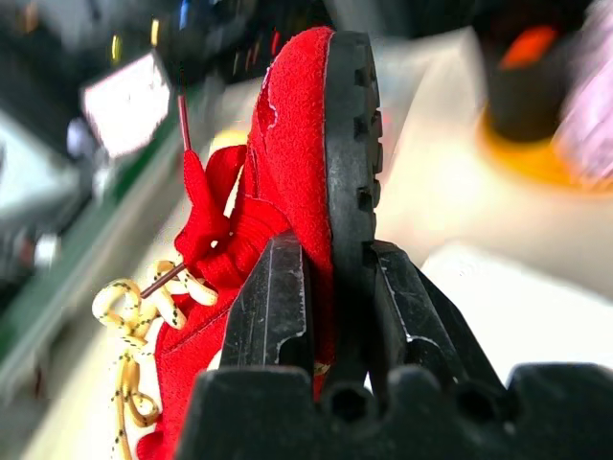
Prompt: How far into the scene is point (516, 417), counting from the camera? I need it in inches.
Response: 2.2 in

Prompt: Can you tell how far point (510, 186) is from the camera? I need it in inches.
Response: 12.9 in

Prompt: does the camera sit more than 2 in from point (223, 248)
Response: yes

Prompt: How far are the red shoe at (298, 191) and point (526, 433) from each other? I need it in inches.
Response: 2.5 in

